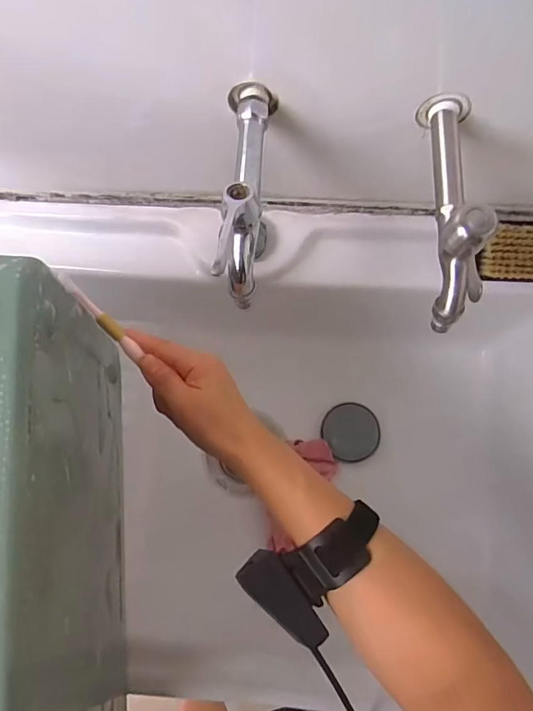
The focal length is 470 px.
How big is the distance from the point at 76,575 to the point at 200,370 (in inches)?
8.69

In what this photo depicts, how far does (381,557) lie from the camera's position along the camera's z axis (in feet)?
1.04

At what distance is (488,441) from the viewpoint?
653 mm

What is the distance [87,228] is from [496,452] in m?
0.59

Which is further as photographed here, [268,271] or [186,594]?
[186,594]

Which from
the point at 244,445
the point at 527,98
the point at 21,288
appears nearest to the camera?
the point at 21,288

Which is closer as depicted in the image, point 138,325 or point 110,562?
point 110,562

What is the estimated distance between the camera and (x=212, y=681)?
1.520 feet

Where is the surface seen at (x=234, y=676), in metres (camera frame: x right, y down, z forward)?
(-0.032, 0.318, 0.466)

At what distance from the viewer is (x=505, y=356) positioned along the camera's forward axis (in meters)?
0.65

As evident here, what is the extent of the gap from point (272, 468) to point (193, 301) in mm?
324

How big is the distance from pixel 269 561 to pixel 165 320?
374 millimetres

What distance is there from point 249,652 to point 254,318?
0.37m

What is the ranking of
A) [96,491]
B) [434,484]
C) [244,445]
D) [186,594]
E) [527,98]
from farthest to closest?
[434,484], [186,594], [527,98], [96,491], [244,445]

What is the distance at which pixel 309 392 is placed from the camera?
2.192ft

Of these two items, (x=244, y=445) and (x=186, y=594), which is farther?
(x=186, y=594)

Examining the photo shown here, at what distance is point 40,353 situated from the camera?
397mm

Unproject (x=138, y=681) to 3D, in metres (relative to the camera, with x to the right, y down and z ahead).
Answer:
(-0.124, 0.315, 0.454)

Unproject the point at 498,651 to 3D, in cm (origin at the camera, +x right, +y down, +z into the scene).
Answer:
(14.4, 18.5, 29.4)

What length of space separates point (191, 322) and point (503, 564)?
497 mm

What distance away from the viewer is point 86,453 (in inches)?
16.92

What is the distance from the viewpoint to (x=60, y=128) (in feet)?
2.01

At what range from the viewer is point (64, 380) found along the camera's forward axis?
0.41 m
